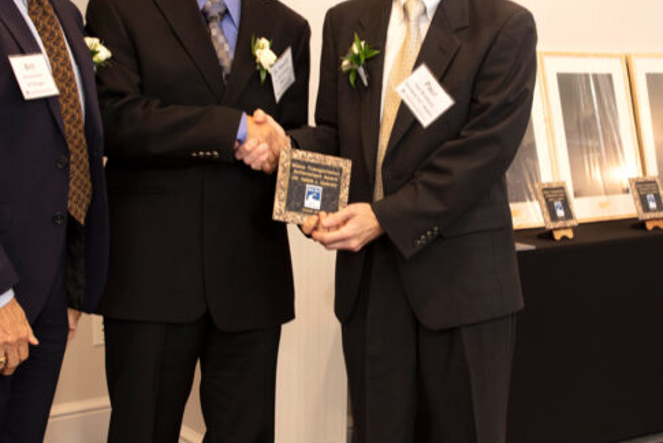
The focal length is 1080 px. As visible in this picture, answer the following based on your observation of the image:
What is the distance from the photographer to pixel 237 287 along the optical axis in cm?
236

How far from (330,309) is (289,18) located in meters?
1.26

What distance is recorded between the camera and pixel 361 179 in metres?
2.45

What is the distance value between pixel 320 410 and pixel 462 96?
145 centimetres

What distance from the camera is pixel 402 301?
7.99 ft

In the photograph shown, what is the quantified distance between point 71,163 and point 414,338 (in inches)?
34.2

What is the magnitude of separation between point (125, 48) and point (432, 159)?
0.70 metres

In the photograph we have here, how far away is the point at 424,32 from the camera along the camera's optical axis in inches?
95.7

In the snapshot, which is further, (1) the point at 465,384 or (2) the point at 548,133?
(2) the point at 548,133

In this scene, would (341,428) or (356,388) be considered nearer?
(356,388)

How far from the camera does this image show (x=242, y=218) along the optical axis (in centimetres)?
236

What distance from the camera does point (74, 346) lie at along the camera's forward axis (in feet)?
12.6

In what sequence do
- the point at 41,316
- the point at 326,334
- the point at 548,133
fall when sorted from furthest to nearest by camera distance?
the point at 548,133
the point at 326,334
the point at 41,316

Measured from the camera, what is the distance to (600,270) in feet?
12.4

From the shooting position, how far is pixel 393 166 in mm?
2401

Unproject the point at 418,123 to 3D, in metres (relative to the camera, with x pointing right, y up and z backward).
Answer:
(0.19, 0.21, -2.38)

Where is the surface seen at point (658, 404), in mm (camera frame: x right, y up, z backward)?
(1229, -688, -4091)

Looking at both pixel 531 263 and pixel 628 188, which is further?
pixel 628 188

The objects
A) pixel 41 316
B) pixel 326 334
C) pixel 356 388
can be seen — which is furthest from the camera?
pixel 326 334

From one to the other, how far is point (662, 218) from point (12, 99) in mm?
2847

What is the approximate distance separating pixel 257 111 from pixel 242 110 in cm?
5

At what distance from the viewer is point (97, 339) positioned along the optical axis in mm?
3909

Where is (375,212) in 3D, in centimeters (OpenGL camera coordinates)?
(9, 2, -233)
